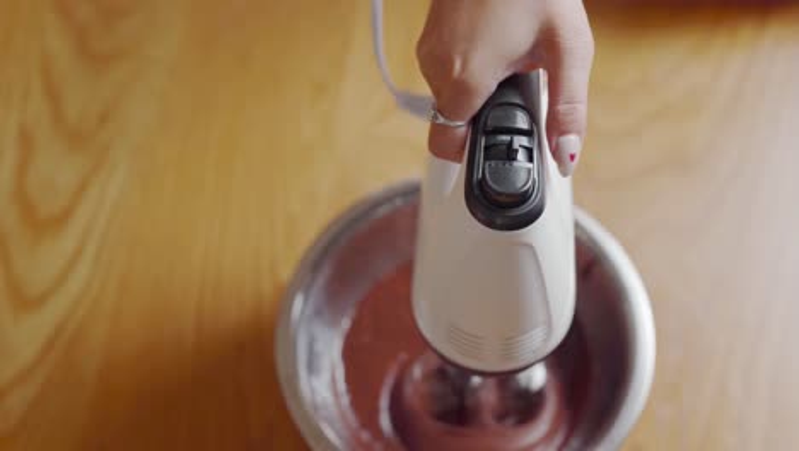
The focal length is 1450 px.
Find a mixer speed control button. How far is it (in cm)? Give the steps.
Position in the image: (507, 181)
Endpoints: (482, 181), (533, 183)
Apparent size = √((533 − 482)² + (183 − 181)²) = 51 px
Real size ≈ 2.5 cm
Depth = focal length × real size / apparent size = 1450 × 2.5 / 51 = 71.1 cm
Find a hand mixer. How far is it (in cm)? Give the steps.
Position in the image: (497, 240)
Endpoints: (484, 373), (514, 76)
Apparent size = √((514 − 484)² + (373 − 76)²) = 299 px
Real size ≈ 15.8 cm
Depth = focal length × real size / apparent size = 1450 × 15.8 / 299 = 76.6 cm
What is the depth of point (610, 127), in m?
1.018
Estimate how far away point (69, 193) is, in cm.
100.8
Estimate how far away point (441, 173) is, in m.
0.783
